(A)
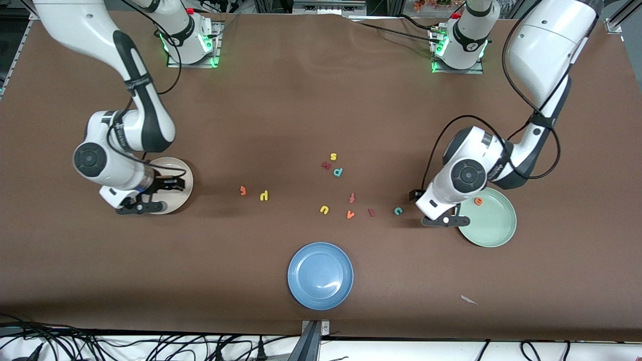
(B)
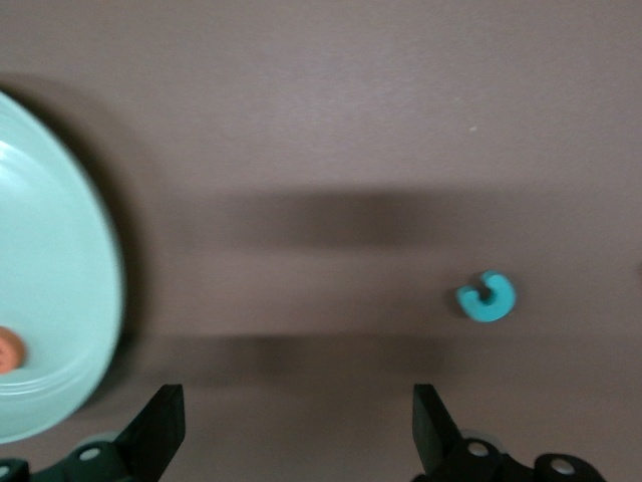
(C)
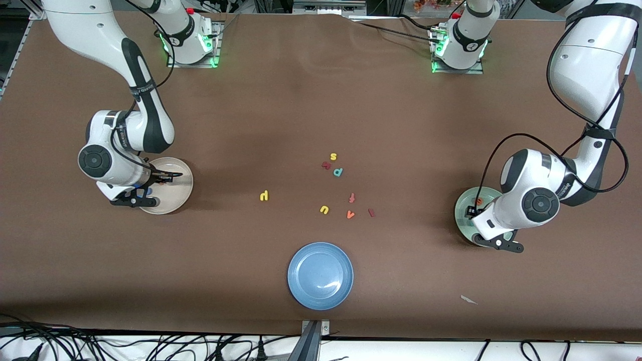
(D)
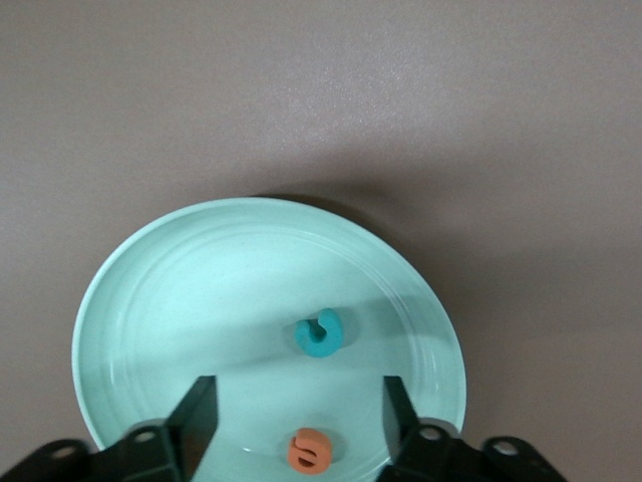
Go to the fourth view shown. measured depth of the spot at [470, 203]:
7.2 inches
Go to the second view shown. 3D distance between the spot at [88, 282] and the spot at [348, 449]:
6.7 inches
